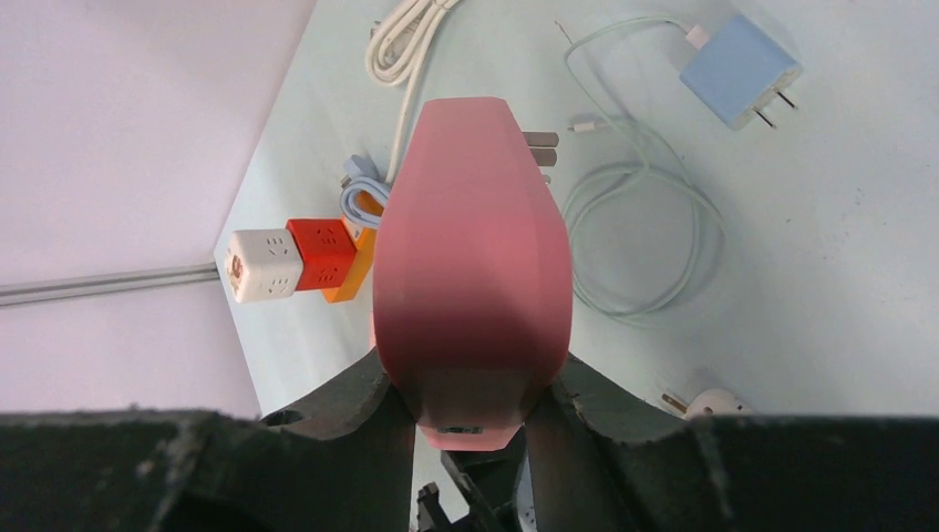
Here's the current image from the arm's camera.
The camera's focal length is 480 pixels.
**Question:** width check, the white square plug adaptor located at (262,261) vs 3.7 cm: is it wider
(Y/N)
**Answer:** Y

